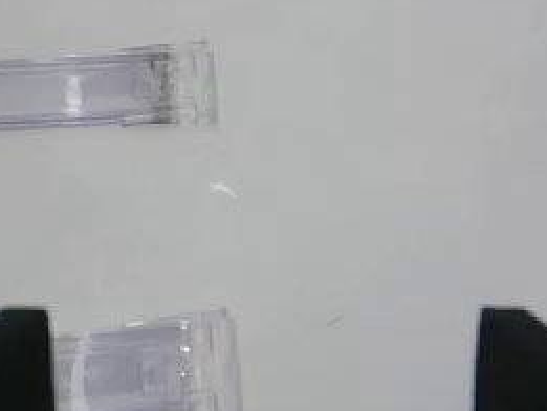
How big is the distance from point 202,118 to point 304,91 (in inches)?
1.73

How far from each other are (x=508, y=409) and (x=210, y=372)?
241 millimetres

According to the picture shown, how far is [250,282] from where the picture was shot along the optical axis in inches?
14.29

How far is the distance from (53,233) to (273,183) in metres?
0.08

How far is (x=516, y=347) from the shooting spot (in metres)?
0.11

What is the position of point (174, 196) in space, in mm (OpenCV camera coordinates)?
(-37, -4, 382)

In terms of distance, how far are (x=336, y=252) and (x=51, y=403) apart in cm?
25.3

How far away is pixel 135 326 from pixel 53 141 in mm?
88

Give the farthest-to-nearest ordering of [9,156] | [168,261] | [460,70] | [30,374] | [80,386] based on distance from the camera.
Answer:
[460,70] > [9,156] > [168,261] > [80,386] > [30,374]

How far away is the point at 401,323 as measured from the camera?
35.7cm

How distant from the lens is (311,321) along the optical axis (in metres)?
0.35

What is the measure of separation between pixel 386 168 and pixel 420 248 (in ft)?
0.12

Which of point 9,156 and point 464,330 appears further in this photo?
point 9,156

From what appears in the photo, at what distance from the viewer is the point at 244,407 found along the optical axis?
33.7 centimetres

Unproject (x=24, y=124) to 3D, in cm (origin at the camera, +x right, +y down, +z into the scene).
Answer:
(-9.8, -3.2, 39.9)

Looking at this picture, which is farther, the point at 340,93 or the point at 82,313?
the point at 340,93

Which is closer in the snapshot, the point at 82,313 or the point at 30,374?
the point at 30,374

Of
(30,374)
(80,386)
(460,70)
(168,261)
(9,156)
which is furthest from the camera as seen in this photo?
(460,70)

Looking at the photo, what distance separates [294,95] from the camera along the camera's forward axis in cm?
41.2

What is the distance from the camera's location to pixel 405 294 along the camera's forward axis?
14.29 inches

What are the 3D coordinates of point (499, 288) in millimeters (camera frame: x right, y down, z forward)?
(80, 29, 366)

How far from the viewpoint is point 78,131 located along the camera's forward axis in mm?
398

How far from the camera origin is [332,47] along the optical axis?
428mm
